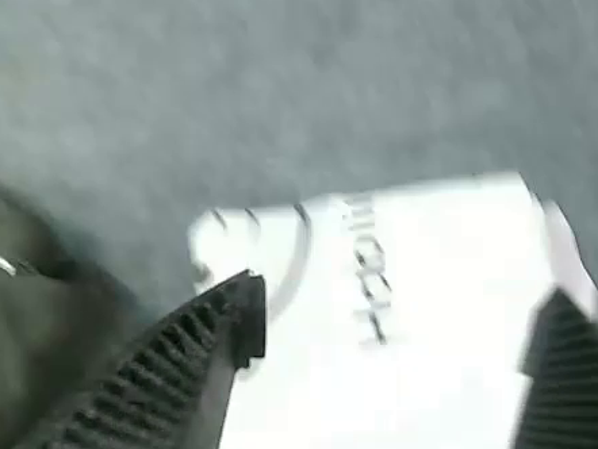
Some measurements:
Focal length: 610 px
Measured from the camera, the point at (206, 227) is 10.6 inches away.
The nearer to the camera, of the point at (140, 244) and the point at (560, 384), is the point at (560, 384).
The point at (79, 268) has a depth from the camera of 11.4 inches.
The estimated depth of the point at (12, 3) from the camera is 12.4 inches.
